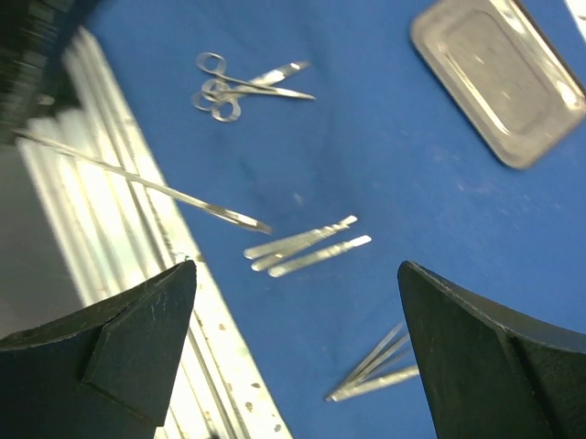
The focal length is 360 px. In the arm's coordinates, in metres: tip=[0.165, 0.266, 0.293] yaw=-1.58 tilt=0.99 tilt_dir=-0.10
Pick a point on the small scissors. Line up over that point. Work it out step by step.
Small scissors: at (216, 91)
Where the gripper would land: (266, 266)
Offset right in the image ≈ -0.063 m
Offset up in the image ≈ 0.208 m
Image right, in the arm's axes = (cos(yaw), sin(yaw)) = (cos(-1.58), sin(-1.58)) = (-0.009, -1.000)
Image up, in the arm's axes = (-sin(yaw), cos(yaw)) = (1.000, -0.009)
Move = offset right · image right + offset up · image up = -0.063 · (-0.009, -1.000) + 0.208 · (1.000, -0.009) = (0.209, 0.061) m
Target = tip + move = (0.165, 0.266) + (0.209, 0.061) = (0.374, 0.327) m
Length of the move = √(0.209² + 0.061²) = 0.218 m
Already lined up (within 0.02 m)? 0.218 ≥ 0.02, so no
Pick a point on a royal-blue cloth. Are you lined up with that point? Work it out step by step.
Royal-blue cloth: at (385, 151)
Where the gripper would land: (266, 266)
Offset right in the image ≈ 0.148 m
Offset up in the image ≈ 0.144 m
Image right, in the arm's axes = (cos(yaw), sin(yaw)) = (cos(-1.58), sin(-1.58)) = (-0.009, -1.000)
Image up, in the arm's axes = (-sin(yaw), cos(yaw)) = (1.000, -0.009)
Move = offset right · image right + offset up · image up = 0.148 · (-0.009, -1.000) + 0.144 · (1.000, -0.009) = (0.143, -0.149) m
Target = tip + move = (0.165, 0.266) + (0.143, -0.149) = (0.308, 0.117) m
Length of the move = √(0.143² + (-0.149)²) = 0.207 m
Lined up (within 0.02 m)? 0.207 ≥ 0.02, so no
